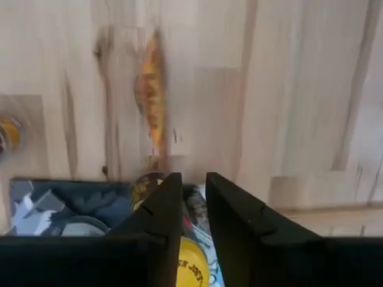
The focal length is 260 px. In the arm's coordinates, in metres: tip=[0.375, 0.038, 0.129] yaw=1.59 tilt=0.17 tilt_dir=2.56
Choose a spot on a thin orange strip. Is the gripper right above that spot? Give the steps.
Thin orange strip: at (154, 90)
Spot straight below the gripper: (166, 131)
Offset right in the image ≈ -0.011 m
Offset up in the image ≈ 0.037 m
Image right, in the arm's axes = (cos(yaw), sin(yaw)) = (cos(1.59), sin(1.59)) = (-0.019, 1.000)
Image up, in the arm's axes = (-sin(yaw), cos(yaw)) = (-1.000, -0.019)
Move = offset right * image right + offset up * image up = -0.011 * (-0.019, 1.000) + 0.037 * (-1.000, -0.019) = (-0.037, -0.012) m
New position = tip + move = (0.375, 0.038) + (-0.037, -0.012) = (0.338, 0.026) m
Distance to move = sqrt((-0.037)^2 + (-0.012)^2) = 0.039 m
Lined up (within 0.02 m)? 0.039 >= 0.02, so no
